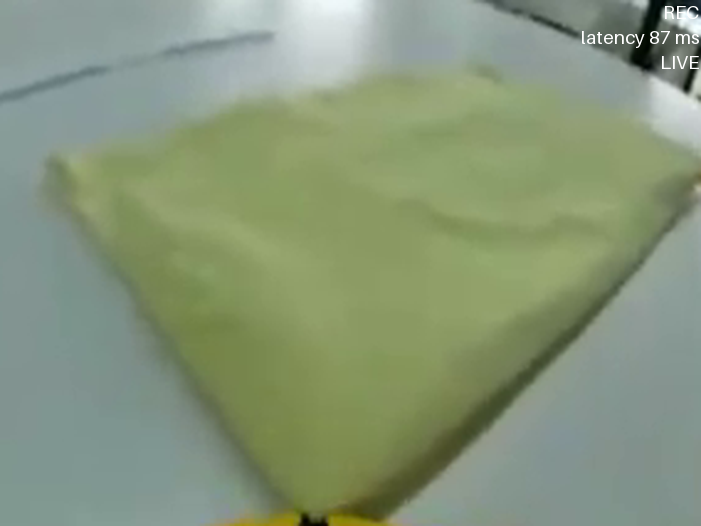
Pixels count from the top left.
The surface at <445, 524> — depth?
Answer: It's about 5.0 inches away.
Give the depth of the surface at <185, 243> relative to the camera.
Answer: Estimated at 7.6 inches.
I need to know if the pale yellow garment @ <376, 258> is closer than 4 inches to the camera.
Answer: No
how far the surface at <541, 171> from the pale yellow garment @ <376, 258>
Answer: Straight line: 5.6 inches.
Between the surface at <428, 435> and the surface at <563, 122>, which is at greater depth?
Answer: The surface at <563, 122> lies farther out.
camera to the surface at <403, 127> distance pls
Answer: Somewhere near 11.8 inches.
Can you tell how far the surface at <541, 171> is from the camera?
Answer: Around 11.2 inches.
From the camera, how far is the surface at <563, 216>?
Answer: Roughly 9.8 inches from the viewpoint.
